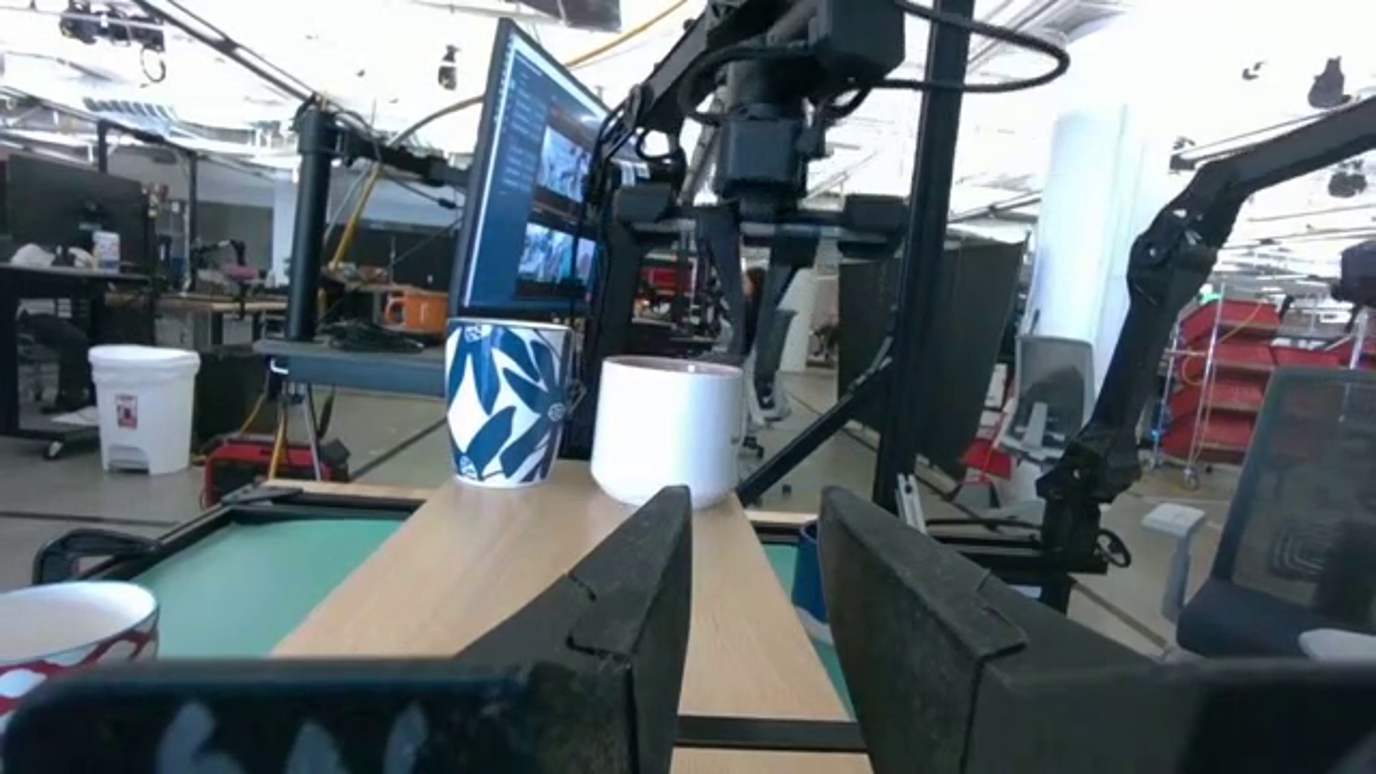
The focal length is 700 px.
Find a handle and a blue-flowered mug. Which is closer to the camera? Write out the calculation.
Handle: pixel (89, 545), depth ≈ 58.9 cm
Blue-flowered mug: pixel (508, 355), depth ≈ 43.4 cm
Depths: 43.4 < 58.9
Closer to the camera: blue-flowered mug
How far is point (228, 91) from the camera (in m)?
4.515
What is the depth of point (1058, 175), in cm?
329.7
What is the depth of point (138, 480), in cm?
276.5
